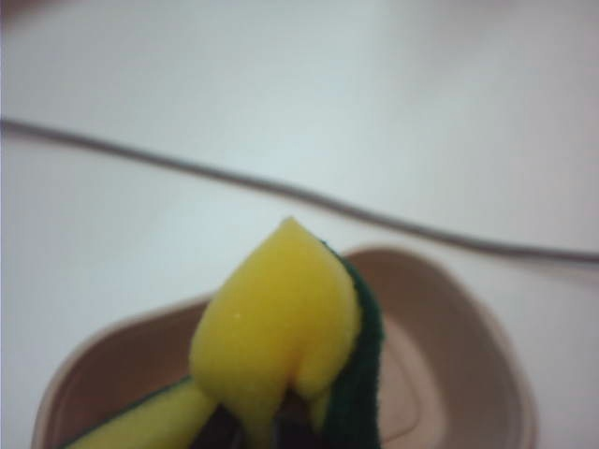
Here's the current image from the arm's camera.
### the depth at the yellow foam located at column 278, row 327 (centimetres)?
9.5 cm.

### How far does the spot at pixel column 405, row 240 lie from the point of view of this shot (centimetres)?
26.5 cm.

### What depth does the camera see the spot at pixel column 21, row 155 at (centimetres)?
28.0 cm.

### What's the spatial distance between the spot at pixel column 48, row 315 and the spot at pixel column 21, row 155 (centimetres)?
12.0 cm.

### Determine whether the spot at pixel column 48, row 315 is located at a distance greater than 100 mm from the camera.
Yes.

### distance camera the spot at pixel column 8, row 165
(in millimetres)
276 mm.

